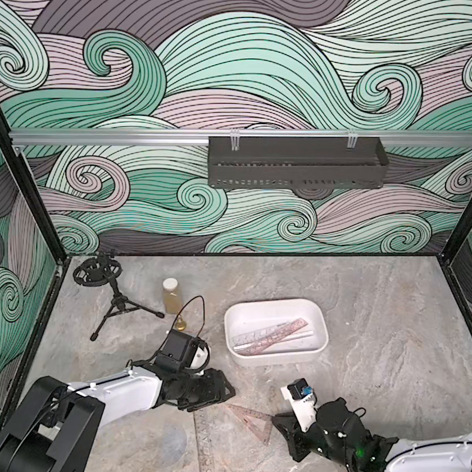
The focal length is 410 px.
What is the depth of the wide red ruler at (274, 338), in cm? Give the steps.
Edge pixels: (240, 353), (309, 323)
Actual size ≈ 20.2 cm
Size in the image = √((309 − 240)² + (353 − 323)²) = 75 px
Depth = focal length × actual size ÷ size in the image = 410 × 20.2 ÷ 75 = 110.4 cm
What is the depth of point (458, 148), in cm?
101.6
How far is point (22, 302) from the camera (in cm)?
107.0
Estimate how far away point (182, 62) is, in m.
0.864
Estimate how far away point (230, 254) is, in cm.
125.8
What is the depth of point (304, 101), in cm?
92.9
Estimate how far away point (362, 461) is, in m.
0.682
